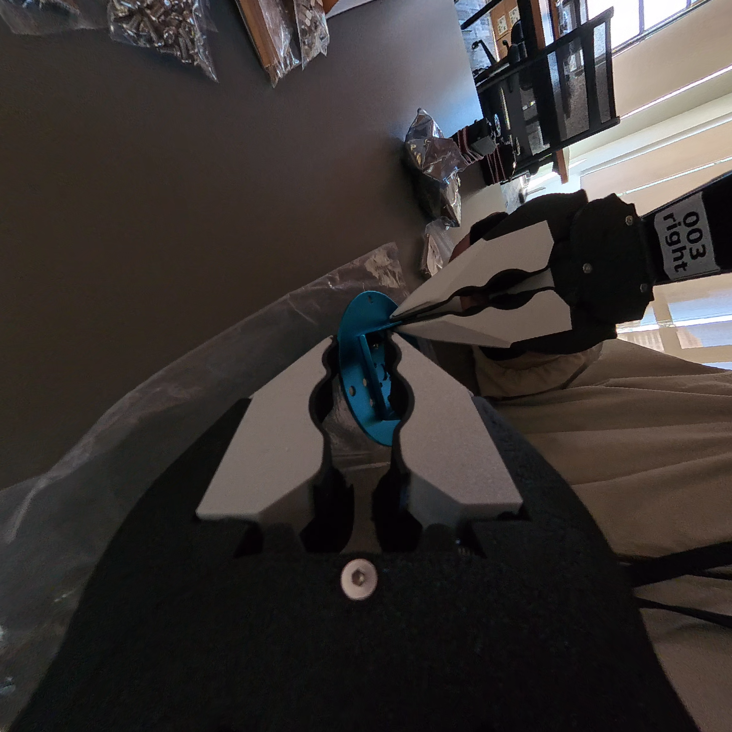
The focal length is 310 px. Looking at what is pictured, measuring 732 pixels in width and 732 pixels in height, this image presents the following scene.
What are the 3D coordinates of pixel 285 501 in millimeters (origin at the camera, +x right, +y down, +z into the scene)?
(-17, 29, 65)

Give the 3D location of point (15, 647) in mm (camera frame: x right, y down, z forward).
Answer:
(-89, 72, 78)

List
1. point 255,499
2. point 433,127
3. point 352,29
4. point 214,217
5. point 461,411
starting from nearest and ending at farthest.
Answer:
point 255,499 < point 461,411 < point 214,217 < point 352,29 < point 433,127

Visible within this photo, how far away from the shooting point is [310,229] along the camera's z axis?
17.2 cm

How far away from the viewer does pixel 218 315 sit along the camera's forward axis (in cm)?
12.7

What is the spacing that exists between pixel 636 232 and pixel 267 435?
230 millimetres

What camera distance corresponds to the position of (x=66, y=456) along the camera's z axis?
0.284 ft

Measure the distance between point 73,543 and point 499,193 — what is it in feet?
2.075

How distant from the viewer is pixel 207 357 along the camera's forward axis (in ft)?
0.399

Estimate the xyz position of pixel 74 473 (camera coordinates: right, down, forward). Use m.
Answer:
(-0.085, 0.031, 0.089)

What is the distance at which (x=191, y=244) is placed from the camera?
12.1 centimetres

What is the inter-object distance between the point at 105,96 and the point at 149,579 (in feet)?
0.477

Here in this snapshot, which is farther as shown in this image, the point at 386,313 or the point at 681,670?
the point at 681,670

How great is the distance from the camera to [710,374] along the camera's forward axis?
0.340m

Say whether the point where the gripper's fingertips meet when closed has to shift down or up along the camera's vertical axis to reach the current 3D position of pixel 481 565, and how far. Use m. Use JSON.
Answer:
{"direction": "down", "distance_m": 0.048}

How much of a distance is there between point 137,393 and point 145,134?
0.094 metres

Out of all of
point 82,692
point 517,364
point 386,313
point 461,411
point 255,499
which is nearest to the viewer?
point 82,692

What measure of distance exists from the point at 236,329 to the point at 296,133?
11.9cm

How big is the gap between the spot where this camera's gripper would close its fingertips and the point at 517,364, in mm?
228

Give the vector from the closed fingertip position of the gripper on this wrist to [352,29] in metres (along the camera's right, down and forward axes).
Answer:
(-0.010, -0.226, 0.066)

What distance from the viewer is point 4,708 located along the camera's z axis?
0.249ft

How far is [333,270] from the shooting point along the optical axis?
184 millimetres

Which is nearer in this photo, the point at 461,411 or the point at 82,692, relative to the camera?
the point at 82,692

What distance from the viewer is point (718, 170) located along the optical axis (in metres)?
2.865

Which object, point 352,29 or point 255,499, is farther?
point 352,29

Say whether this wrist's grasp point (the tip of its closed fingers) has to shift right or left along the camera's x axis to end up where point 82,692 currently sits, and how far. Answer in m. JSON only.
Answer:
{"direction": "left", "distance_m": 0.037}
